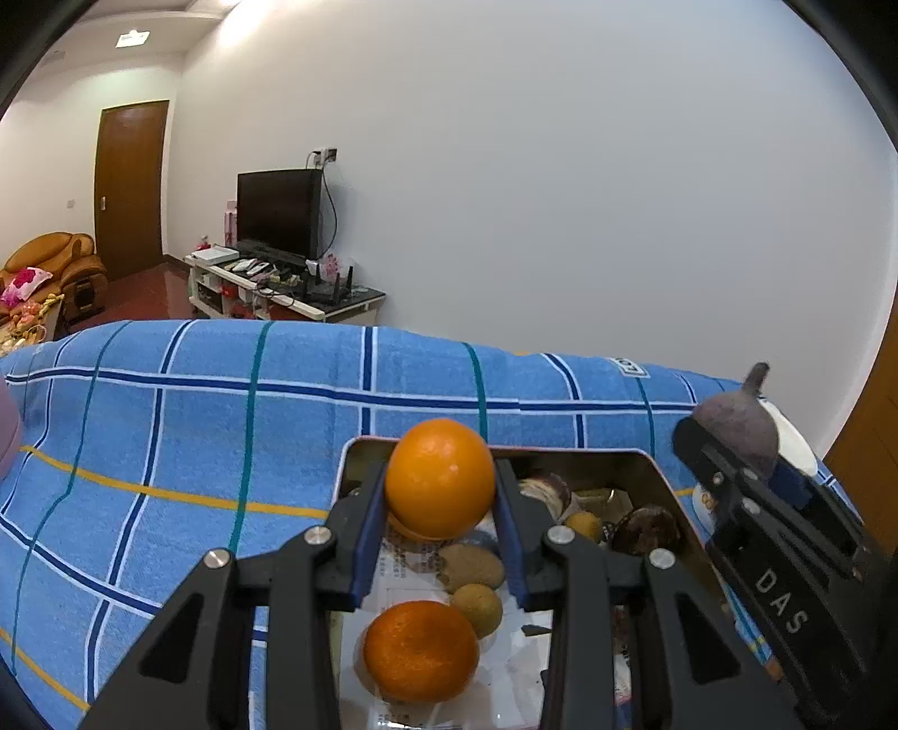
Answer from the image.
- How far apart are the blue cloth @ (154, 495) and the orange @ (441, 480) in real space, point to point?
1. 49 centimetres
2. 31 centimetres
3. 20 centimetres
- 3.
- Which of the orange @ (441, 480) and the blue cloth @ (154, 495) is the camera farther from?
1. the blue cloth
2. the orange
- 1.
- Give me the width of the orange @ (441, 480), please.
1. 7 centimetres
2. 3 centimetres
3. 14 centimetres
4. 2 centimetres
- 2.
